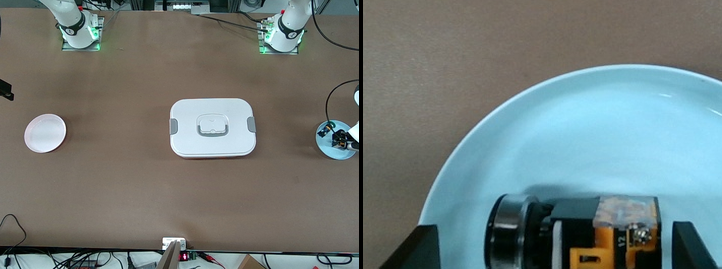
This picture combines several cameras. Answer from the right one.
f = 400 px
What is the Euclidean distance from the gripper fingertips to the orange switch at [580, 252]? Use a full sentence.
The orange switch at [580, 252] sits 2.3 cm from the gripper's fingertips.
